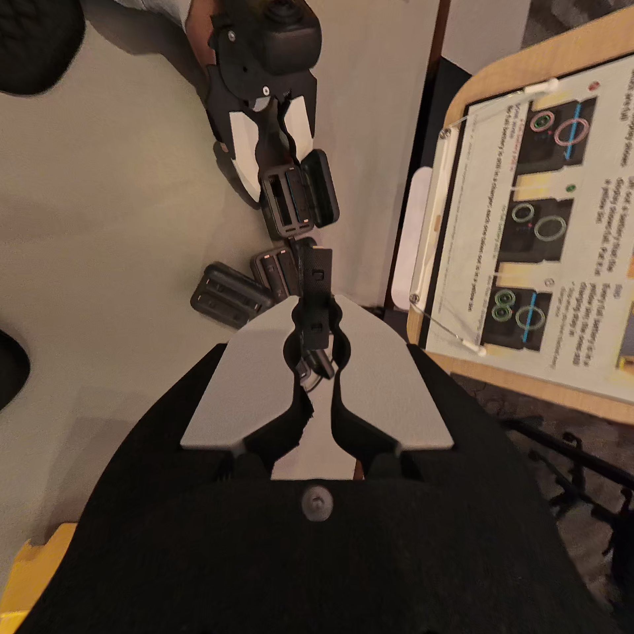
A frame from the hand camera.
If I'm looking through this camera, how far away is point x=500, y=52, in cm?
roughly 43.9 cm

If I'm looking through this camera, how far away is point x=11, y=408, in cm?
roughly 28.3 cm

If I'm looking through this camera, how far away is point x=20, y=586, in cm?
roughly 24.0 cm

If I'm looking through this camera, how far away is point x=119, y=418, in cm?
roughly 32.1 cm

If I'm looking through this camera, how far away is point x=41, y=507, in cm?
roughly 30.5 cm

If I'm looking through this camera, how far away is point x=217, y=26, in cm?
roughly 20.8 cm

